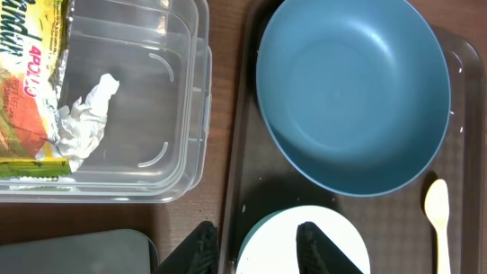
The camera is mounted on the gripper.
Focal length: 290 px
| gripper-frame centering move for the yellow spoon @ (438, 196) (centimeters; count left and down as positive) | -21, 13 |
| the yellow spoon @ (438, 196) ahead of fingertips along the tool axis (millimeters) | 191 |
